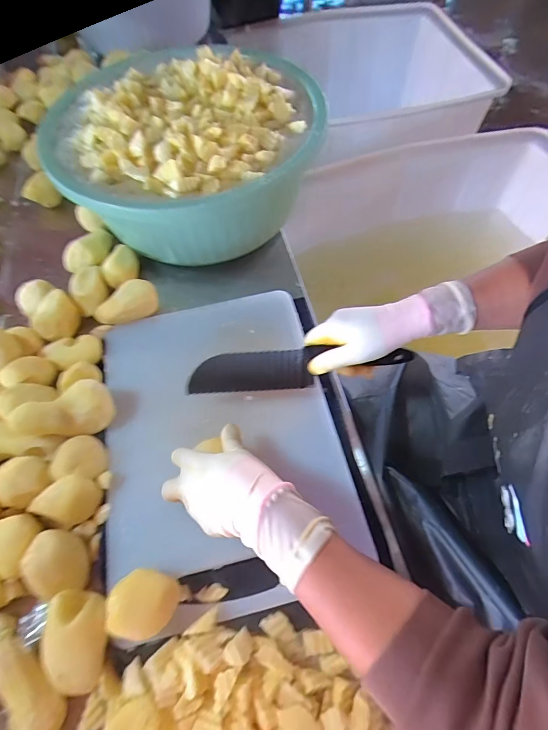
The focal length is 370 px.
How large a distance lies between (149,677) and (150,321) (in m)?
0.397

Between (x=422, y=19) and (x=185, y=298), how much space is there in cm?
167.3

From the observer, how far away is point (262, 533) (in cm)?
30.2

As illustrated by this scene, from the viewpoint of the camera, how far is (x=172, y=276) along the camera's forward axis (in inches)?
23.33

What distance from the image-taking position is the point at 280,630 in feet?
1.177

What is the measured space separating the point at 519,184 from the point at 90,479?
121.4cm

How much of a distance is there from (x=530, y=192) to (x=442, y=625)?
1.155m

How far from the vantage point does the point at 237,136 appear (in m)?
0.490

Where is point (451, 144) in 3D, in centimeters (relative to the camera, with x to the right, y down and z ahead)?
(44.8, -55.5, 94.1)

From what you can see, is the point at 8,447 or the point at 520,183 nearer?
the point at 8,447

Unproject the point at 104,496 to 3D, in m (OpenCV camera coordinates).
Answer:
(-0.190, 0.148, 0.418)

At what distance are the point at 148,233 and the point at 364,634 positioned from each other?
0.499m

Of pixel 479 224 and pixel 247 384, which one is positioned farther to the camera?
pixel 479 224

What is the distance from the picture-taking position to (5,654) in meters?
0.336

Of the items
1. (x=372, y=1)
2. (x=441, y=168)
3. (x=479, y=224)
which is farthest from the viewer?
(x=372, y=1)

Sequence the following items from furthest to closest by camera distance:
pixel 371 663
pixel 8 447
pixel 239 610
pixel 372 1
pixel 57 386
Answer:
1. pixel 372 1
2. pixel 57 386
3. pixel 8 447
4. pixel 239 610
5. pixel 371 663

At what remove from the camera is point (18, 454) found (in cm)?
42.9

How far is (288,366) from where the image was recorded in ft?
1.426

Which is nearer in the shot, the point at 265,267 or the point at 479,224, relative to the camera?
the point at 265,267

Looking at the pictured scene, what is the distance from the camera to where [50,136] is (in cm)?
51.2

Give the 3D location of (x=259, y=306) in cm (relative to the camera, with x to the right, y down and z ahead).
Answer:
(-2.1, -8.4, 54.0)

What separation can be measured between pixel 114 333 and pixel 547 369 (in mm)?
490

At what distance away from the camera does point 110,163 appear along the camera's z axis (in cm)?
48.5
